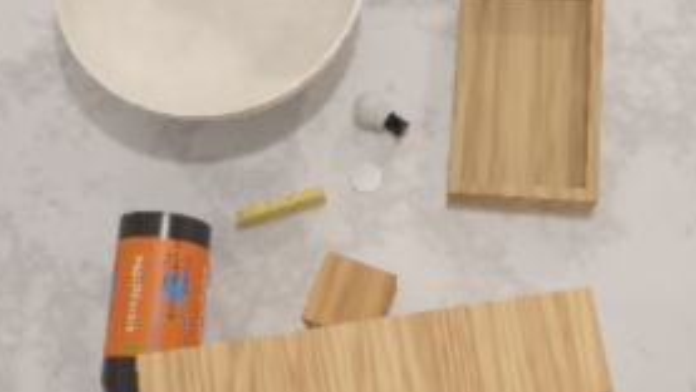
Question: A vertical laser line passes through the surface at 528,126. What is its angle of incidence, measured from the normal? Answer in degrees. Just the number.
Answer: 0

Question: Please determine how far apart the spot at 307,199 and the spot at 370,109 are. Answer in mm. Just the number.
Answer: 66

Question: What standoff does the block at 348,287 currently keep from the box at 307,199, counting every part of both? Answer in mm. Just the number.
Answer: 39

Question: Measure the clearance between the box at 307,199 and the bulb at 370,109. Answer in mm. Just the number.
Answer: 47

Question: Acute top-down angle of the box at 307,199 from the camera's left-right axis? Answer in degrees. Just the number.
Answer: 17

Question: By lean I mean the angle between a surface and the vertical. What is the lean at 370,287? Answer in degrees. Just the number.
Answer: 90

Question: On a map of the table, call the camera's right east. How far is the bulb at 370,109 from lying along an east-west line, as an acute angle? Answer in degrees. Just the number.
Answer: 37

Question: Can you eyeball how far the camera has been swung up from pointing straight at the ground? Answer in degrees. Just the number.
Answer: 19

